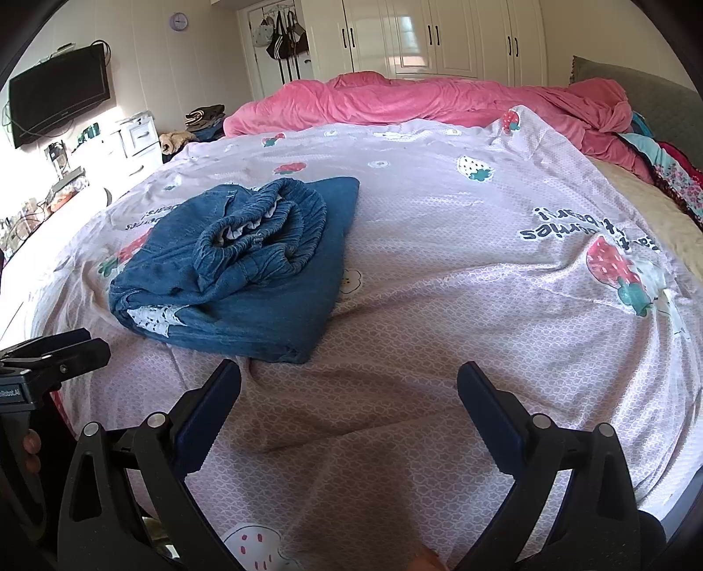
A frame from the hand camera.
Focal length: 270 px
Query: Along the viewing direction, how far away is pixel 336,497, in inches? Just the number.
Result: 3.5
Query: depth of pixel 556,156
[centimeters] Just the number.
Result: 32.9
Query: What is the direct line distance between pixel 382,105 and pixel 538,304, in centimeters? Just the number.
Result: 74.8
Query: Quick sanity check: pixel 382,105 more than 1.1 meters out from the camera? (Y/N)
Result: N
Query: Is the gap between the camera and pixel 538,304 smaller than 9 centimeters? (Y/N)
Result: N
